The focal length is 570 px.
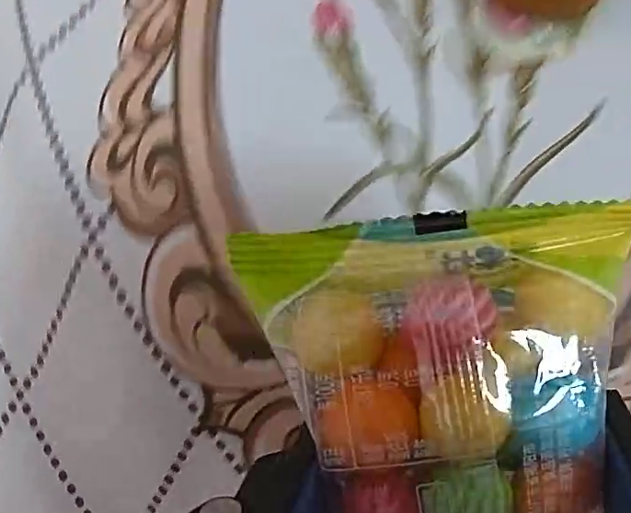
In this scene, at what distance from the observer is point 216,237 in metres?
0.16

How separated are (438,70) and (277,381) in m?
0.10

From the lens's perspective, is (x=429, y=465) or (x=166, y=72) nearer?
(x=429, y=465)

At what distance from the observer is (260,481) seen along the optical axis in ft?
0.29

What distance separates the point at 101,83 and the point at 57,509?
0.445 feet

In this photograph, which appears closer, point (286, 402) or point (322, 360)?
point (322, 360)

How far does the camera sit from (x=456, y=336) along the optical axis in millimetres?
85

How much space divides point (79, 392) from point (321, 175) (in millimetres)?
99

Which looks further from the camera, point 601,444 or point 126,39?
point 126,39

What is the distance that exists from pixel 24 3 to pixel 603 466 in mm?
214

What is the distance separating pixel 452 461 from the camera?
3.33 inches

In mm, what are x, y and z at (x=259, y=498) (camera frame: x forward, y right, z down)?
(83, -10, 37)

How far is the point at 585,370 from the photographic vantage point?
8.2 cm

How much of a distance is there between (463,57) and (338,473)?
0.384ft

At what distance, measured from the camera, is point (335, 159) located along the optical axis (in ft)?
0.51

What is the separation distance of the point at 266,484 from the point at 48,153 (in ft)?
0.42

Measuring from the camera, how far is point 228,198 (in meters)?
0.16

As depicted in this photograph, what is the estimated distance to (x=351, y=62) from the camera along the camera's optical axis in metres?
0.15

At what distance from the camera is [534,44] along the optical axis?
148 mm

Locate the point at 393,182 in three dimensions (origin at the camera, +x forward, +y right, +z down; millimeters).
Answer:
(153, 21, -20)

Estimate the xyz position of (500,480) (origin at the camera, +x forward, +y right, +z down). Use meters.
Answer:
(0.083, 0.028, 0.037)
